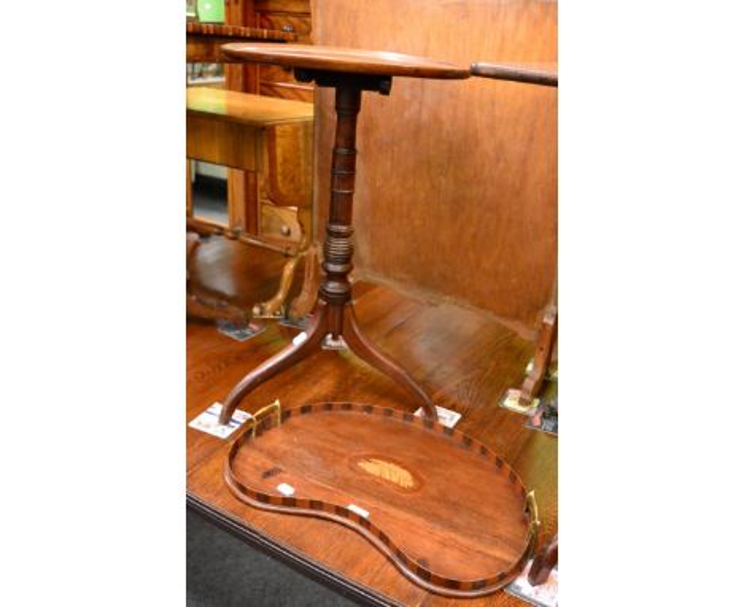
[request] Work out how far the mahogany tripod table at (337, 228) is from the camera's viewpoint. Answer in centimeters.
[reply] About 210.4 cm
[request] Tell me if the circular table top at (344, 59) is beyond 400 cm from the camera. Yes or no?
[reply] No
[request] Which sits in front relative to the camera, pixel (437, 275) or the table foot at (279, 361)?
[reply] The table foot at (279, 361)
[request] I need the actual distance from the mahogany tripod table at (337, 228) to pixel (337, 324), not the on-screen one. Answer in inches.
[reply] About 8.6 in
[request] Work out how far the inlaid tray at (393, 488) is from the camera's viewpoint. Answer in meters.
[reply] About 1.939 m
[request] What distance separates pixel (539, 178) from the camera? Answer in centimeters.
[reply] About 235.2 cm
